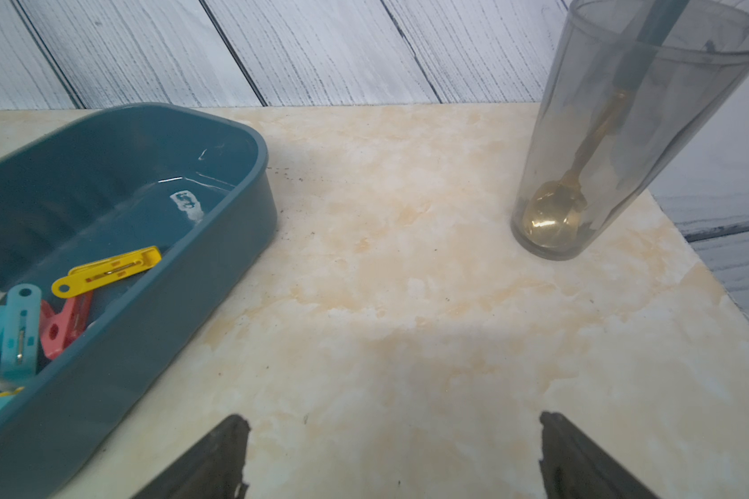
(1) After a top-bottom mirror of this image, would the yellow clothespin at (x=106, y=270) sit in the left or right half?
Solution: left
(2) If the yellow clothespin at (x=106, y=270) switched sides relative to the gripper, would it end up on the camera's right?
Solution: yes
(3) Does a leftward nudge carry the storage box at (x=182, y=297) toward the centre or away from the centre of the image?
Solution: away from the centre
